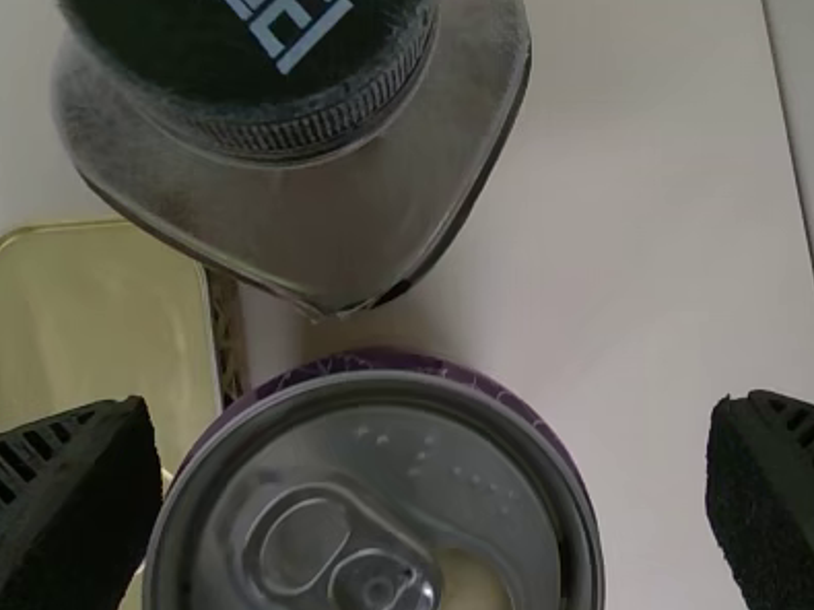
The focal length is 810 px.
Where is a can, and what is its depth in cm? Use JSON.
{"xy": [374, 592], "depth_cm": 9.7}
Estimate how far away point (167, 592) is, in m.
0.094
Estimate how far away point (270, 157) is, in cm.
9.5
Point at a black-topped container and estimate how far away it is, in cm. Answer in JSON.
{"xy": [291, 69], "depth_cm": 8.1}
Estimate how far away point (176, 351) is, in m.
0.192
